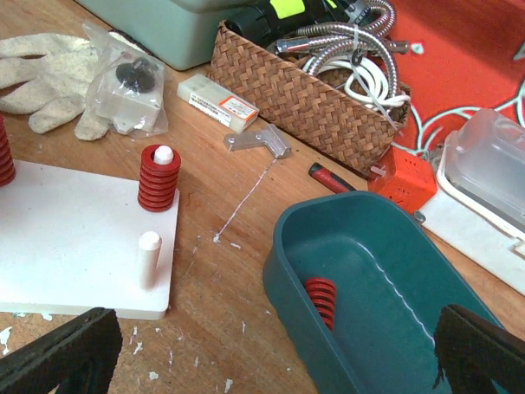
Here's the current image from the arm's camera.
left or right the teal tray near (372, 367) - Right.
end effector tip to the red spring near (158, 177) distance - 192 mm.
tool-frame up/down offset to the teal tray near (372, 367) - Down: 175 mm.
